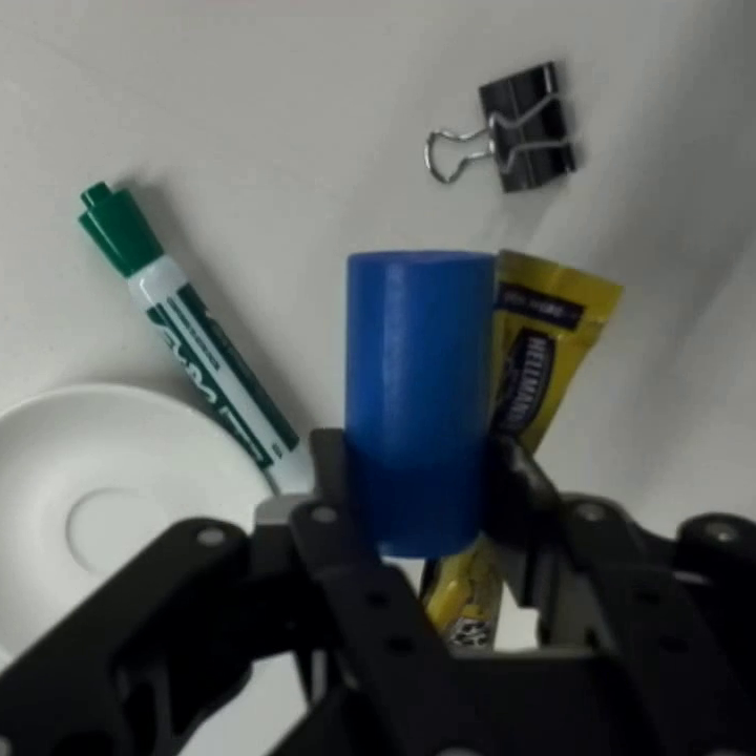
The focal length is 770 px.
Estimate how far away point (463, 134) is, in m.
0.227
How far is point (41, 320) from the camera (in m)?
0.255
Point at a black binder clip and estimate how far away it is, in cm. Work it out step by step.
Pixel: (527, 150)
Edge pixels: (482, 86), (506, 191)
Size in the image = √((506 − 482)² + (191 − 86)²) = 108 px
Actual size ≈ 3.0 cm
Depth = focal length × actual size ÷ size in the image = 770 × 3.0 ÷ 108 = 21.4 cm
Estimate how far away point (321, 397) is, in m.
0.260
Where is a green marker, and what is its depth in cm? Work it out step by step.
Pixel: (111, 218)
Edge pixels: (175, 356), (218, 326)
Size in the image = √((218 − 175)² + (356 − 326)²) = 52 px
Actual size ≈ 1.7 cm
Depth = focal length × actual size ÷ size in the image = 770 × 1.7 ÷ 52 = 25.2 cm
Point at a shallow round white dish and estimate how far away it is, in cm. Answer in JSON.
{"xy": [102, 463], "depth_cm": 26.8}
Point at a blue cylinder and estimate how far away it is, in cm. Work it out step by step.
Pixel: (420, 292)
Edge pixels: (416, 557), (421, 251)
Size in the image = √((421 − 416)² + (557 − 251)²) = 306 px
Actual size ≈ 6.1 cm
Depth = focal length × actual size ÷ size in the image = 770 × 6.1 ÷ 306 = 15.3 cm
